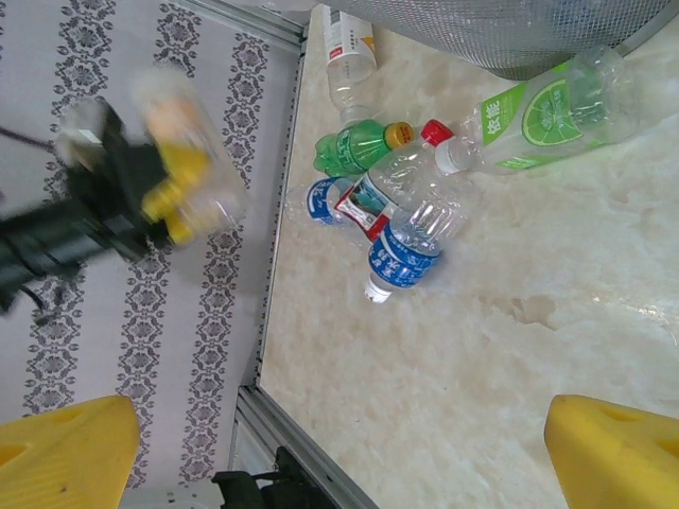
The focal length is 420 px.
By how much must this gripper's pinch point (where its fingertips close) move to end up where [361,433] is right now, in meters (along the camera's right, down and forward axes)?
(0.027, 0.188, 0.440)

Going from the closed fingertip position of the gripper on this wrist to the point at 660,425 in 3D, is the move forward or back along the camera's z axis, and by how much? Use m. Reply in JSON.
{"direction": "back", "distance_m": 0.019}

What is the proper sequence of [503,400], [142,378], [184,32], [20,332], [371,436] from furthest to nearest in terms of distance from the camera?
1. [142,378]
2. [184,32]
3. [20,332]
4. [371,436]
5. [503,400]

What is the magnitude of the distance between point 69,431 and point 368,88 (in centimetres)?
56.0

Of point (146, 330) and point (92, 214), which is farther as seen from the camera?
point (146, 330)

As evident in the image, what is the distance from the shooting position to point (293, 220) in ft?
2.432

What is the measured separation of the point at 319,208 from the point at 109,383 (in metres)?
0.526

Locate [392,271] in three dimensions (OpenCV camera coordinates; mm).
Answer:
(53, 13, 427)

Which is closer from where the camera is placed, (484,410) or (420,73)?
(484,410)

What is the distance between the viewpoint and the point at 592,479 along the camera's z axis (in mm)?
79

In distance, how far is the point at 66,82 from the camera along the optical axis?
25.49 inches

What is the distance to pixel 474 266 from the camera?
1.339 ft

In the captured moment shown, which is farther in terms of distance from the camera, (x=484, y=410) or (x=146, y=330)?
(x=146, y=330)

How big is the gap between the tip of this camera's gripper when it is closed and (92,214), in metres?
0.284

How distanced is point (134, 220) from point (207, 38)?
581 mm

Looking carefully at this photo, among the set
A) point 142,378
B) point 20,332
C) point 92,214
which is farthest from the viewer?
point 142,378

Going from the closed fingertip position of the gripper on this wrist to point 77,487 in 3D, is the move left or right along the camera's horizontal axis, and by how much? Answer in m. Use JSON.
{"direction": "left", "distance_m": 0.047}

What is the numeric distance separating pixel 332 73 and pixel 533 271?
36.2 cm

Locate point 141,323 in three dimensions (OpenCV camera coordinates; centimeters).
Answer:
(-36.4, 11.9, 76.4)

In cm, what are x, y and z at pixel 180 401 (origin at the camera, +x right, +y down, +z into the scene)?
(-31.6, 28.3, 82.5)

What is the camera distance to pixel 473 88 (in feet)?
1.402

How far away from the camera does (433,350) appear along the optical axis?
1.456 feet

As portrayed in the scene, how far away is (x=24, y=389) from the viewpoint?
67.8 cm

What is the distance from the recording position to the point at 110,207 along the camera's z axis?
12.15 inches

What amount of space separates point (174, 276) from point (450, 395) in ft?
1.859

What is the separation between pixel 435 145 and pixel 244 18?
21.64 inches

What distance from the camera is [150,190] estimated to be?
0.992 feet
